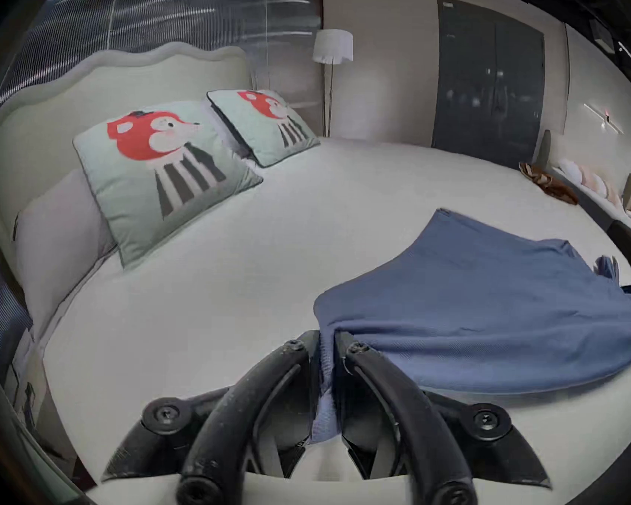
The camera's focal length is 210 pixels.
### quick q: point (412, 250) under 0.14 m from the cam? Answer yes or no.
No.

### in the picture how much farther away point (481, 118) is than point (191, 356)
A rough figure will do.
1.44 m.

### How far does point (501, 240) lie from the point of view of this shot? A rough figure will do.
0.27 m.

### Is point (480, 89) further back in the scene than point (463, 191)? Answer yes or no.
Yes.

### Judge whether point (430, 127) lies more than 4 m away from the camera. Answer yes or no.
No.

